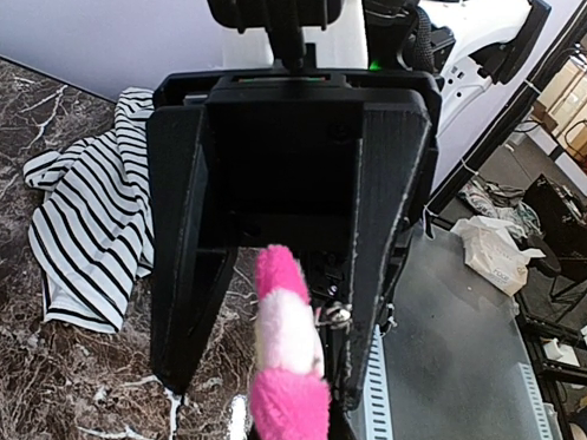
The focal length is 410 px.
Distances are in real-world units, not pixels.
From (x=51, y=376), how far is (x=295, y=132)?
1.059 ft

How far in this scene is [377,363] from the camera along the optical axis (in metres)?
0.498

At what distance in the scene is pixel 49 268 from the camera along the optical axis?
361 mm

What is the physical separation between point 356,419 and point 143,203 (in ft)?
1.115

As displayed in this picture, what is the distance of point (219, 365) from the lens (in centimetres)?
39.8

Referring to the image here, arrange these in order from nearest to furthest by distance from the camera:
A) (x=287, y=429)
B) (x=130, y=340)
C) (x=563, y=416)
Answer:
(x=287, y=429), (x=130, y=340), (x=563, y=416)

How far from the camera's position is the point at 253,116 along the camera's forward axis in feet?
0.408

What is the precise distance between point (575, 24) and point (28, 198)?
2.871 feet

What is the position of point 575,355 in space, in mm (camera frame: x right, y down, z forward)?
(674, 329, 771)

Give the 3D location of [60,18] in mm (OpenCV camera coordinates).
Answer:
(-404, -348, 562)

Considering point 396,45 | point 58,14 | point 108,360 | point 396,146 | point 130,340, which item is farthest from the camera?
point 58,14

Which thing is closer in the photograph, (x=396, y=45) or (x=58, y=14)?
(x=396, y=45)

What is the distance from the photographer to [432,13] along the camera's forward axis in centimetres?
26.0

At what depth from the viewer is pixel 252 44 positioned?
13.7cm

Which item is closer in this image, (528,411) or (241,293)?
(241,293)

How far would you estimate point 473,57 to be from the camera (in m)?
0.404

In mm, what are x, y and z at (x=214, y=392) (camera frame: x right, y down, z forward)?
(-78, 172, 374)

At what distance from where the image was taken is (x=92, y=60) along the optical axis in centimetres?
61.4

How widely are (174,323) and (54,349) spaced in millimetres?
307

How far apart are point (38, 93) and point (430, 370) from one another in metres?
0.728

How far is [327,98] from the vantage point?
0.386 feet

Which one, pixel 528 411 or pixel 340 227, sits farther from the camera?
pixel 528 411

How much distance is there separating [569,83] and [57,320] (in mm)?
4967
